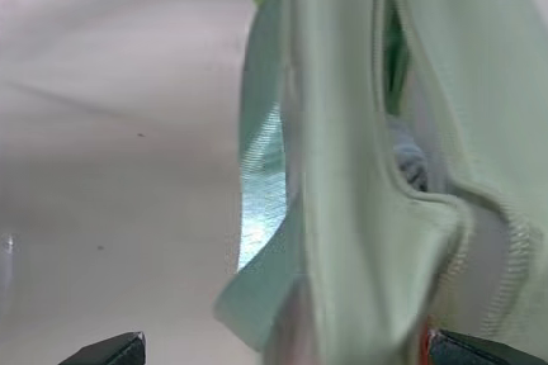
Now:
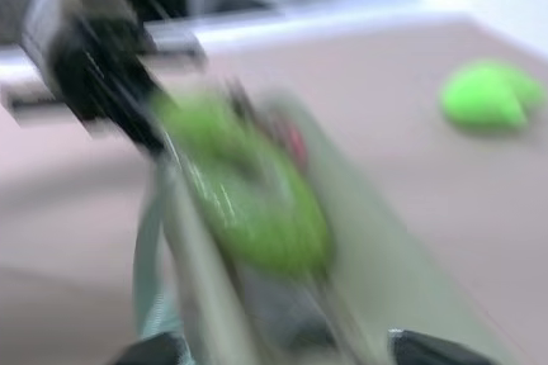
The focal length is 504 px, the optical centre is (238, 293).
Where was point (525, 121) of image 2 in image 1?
out of view
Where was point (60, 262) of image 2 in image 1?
[128, 107]
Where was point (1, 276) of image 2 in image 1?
[66, 116]
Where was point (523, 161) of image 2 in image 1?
out of view
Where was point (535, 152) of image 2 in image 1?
out of view
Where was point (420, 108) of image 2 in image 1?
out of view
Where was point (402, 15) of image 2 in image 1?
out of view
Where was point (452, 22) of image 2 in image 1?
out of view
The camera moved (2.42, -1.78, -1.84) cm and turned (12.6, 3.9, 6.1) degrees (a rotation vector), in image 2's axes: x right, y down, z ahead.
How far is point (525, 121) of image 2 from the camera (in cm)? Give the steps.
Same point in image 1: out of view, so can't triangulate
Estimated depth ≈ 49.8 cm
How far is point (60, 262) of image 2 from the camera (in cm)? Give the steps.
Same point in image 1: (128, 107)
Lens distortion: small
Without the rotation = (128, 107) rotated by (-12.6, -3.9, -6.1) degrees = (85, 237)
Parallax in x = 85 − 60 = 25 px
Pixels from centre = 85 − 238 = -153 px
Depth = (focal length × move right − pixels from centre × move ahead) / parallax = (504 × 2.42 − (-153) × (-1.84)) / 25 = (1219.68 − 281.52) / 25 = 938.16 / 25 = 37.5 cm
